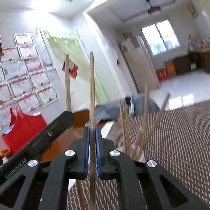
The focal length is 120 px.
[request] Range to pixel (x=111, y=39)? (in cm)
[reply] 290.8 cm.
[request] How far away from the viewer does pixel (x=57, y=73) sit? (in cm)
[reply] 150.0 cm.
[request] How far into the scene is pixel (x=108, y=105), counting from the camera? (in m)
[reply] 0.872 m.
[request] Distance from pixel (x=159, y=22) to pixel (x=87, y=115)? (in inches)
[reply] 178.7 in.
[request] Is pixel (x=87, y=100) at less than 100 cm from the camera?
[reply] No.
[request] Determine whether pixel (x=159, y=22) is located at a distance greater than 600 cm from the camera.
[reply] No.
